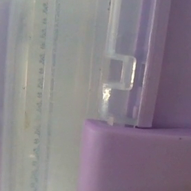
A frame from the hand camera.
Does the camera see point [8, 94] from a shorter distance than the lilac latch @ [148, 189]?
Nope.
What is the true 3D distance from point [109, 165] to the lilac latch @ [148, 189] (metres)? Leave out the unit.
0.016
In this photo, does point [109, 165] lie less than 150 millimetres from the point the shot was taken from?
Yep.
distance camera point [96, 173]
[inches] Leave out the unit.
3.1
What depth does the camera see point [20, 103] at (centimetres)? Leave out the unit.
10.3
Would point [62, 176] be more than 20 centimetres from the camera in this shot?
Nope.
